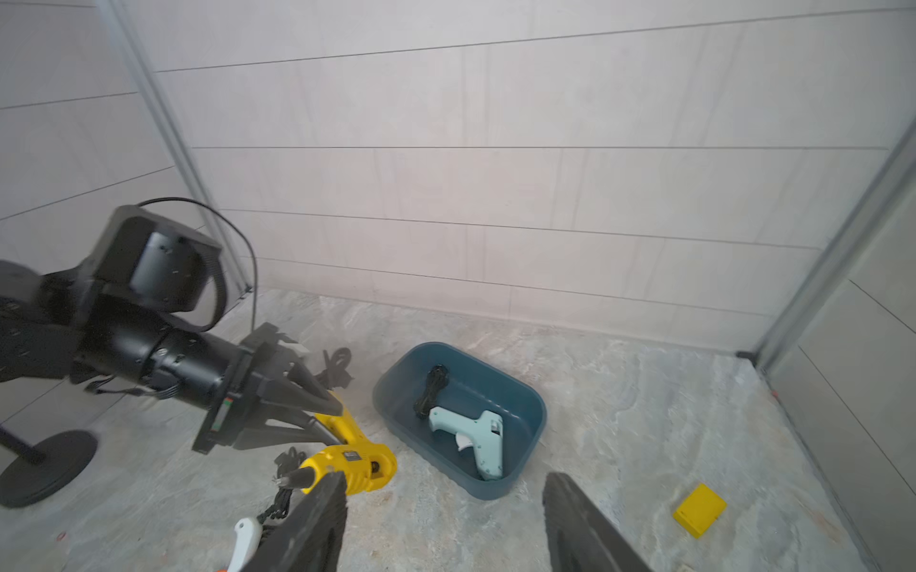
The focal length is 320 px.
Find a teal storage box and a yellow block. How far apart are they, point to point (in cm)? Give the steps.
Teal storage box: at (478, 390), depth ~ 56.0 cm
Yellow block: at (701, 507), depth ~ 39.2 cm
Gap across the image ~ 27.1 cm
Depth gap = 56.0 - 39.2 = 16.8 cm
Total distance = sqrt(gap across the image**2 + depth gap**2) = sqrt(27.1**2 + 16.8**2) = 31.9 cm
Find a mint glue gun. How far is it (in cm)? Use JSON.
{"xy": [478, 434], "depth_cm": 47.3}
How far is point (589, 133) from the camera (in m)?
0.499
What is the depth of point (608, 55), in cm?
44.5
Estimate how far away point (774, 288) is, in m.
0.540
